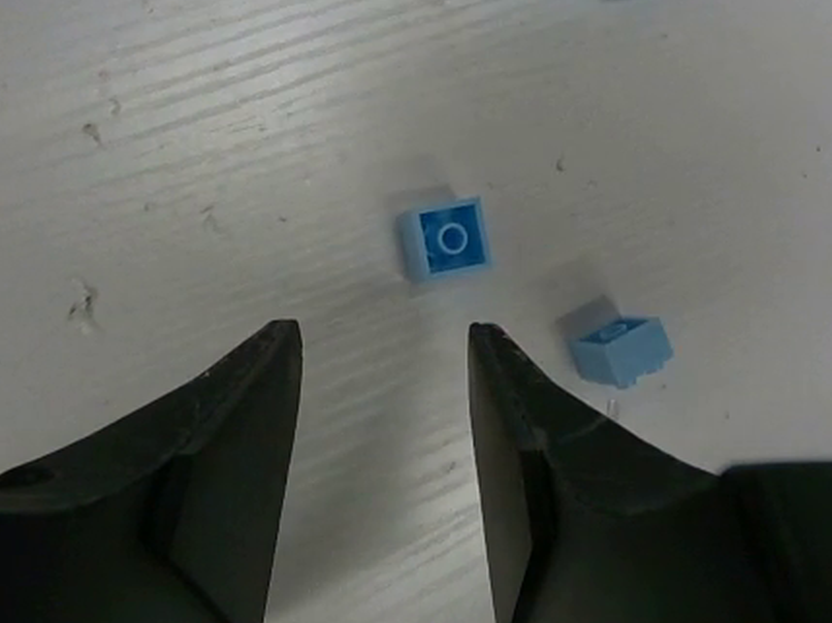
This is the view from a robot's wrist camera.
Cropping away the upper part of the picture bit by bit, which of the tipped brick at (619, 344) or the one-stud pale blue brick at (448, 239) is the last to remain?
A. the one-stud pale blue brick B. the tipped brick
B. the tipped brick
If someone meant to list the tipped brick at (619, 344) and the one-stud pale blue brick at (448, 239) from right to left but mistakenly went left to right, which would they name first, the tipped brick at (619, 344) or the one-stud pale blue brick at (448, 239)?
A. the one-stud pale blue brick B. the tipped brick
A. the one-stud pale blue brick
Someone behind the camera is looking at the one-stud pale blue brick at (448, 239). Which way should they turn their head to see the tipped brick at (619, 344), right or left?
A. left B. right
B. right
